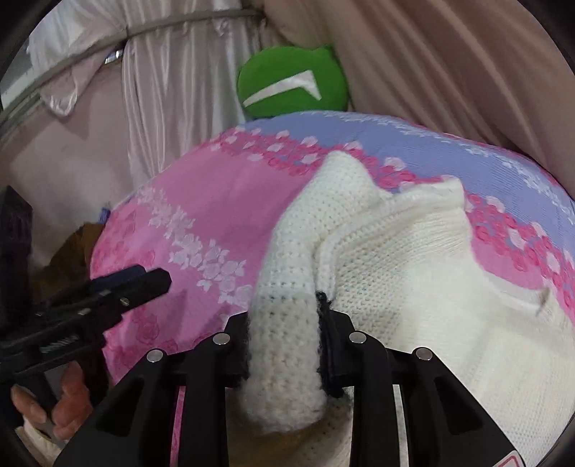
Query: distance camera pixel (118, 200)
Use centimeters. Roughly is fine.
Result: Depth: 48cm.
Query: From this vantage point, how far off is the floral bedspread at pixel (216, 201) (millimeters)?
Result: It's about 363mm away.
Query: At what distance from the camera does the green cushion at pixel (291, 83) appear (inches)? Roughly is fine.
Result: That's 21in.
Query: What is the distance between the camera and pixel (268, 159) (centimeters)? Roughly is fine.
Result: I'd say 42cm.
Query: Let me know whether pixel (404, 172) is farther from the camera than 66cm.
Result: Nope.
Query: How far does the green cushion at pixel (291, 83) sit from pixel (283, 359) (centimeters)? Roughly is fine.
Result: Somewhere around 69cm.
